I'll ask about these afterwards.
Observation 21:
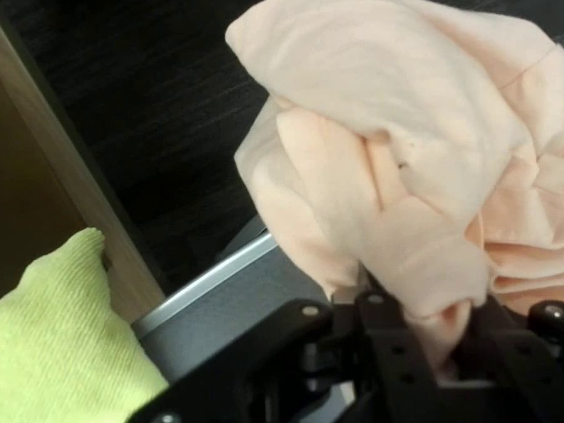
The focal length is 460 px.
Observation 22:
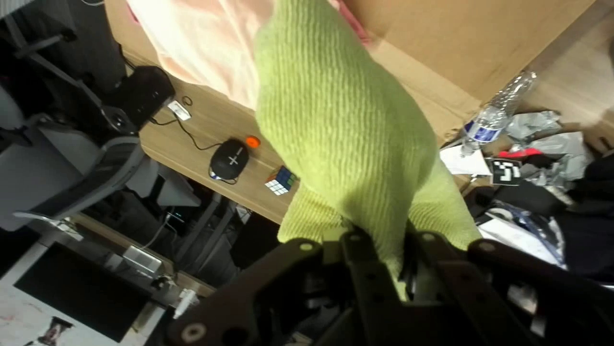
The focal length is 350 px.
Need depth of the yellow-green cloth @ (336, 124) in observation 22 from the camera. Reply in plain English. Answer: It's 12.9 cm away.
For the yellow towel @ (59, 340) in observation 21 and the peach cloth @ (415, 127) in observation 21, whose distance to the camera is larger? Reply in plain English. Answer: The yellow towel, it's more distant.
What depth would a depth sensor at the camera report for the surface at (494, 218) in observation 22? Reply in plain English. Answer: About 80.3 cm.
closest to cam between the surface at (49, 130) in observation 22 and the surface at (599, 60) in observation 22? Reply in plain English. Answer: The surface at (599, 60) in observation 22.
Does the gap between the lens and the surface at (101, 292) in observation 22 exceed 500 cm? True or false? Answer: False.
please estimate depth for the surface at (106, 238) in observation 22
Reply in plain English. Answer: 257.8 cm, roughly.
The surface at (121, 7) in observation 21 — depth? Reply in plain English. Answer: The camera is 119.3 cm from the surface at (121, 7) in observation 21.
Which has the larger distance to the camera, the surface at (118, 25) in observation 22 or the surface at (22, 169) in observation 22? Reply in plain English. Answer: The surface at (22, 169) in observation 22.
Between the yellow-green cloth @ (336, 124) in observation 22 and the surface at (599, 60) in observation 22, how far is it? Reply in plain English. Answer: Around 59.5 cm.
